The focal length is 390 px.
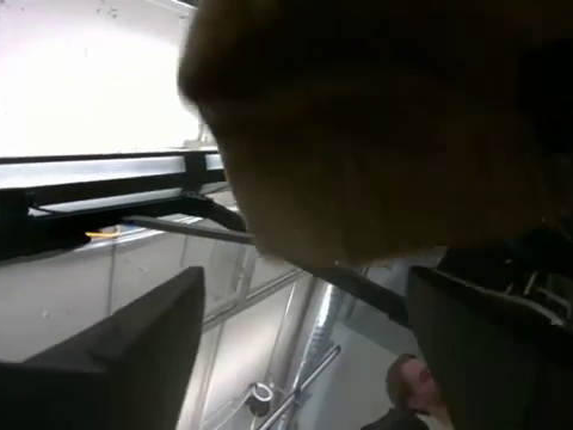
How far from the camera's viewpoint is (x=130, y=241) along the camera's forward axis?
8.898ft

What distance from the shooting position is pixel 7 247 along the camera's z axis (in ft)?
2.01

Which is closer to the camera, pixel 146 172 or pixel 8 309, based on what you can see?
pixel 146 172

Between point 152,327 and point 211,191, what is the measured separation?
1.83m

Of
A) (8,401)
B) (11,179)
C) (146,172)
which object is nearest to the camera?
(8,401)

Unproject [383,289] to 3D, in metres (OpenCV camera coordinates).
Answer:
(0.190, 0.146, 0.765)

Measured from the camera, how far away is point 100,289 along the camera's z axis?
2.59m

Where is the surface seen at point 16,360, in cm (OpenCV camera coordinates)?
(-161.0, 86.4, 221.6)

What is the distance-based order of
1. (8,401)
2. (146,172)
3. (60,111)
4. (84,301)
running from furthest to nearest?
(84,301)
(60,111)
(146,172)
(8,401)

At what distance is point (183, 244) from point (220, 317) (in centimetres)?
89.1

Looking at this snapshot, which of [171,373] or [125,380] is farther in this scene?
[171,373]

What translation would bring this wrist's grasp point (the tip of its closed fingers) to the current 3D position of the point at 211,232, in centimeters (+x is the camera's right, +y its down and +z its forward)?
(-17.3, 2.0, 75.0)

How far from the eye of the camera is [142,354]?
0.06m

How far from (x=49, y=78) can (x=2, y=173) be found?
2.982ft

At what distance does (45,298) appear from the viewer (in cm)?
226.9

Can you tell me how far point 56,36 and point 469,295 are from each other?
213.9 centimetres

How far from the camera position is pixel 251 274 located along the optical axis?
379.2cm

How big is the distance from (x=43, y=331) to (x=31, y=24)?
5.707 ft

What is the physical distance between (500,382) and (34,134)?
214.8cm

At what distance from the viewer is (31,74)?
5.532 feet

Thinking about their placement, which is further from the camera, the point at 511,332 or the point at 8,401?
the point at 511,332

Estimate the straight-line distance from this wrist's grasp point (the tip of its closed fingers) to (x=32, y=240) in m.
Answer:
0.70

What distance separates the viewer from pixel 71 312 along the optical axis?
2441 millimetres

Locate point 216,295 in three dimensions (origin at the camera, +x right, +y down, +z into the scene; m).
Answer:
(-0.669, 0.768, 3.665)

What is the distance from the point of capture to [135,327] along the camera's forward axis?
0.219 feet

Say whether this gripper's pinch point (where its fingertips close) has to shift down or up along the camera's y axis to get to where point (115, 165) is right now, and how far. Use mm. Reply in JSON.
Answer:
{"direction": "up", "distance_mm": 200}

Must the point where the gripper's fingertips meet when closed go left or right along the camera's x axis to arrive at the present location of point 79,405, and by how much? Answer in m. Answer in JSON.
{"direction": "left", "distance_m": 0.032}
